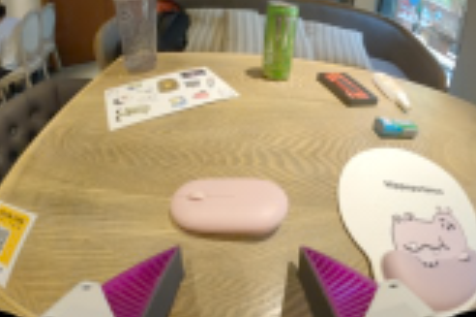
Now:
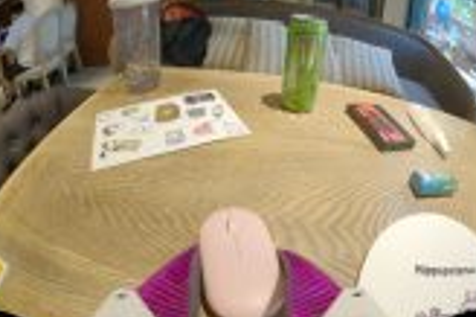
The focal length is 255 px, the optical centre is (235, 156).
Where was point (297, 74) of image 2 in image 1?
[274, 48]
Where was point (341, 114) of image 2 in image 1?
[312, 81]
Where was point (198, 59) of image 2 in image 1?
[180, 47]
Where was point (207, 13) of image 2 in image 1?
[185, 5]
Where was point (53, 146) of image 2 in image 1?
[68, 118]
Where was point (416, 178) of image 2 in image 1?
[378, 122]
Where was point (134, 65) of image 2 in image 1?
[135, 49]
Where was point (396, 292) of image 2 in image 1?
[370, 198]
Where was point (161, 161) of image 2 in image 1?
[170, 118]
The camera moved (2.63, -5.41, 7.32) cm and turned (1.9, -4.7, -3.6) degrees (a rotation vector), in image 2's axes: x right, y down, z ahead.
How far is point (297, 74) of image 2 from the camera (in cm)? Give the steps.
Match in image 1: (274, 48)
Lens distortion: too large to triangulate
Estimated depth ≈ 35.7 cm
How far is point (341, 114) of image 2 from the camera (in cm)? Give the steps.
Match in image 1: (312, 81)
Lens distortion: too large to triangulate
Estimated depth ≈ 39.7 cm
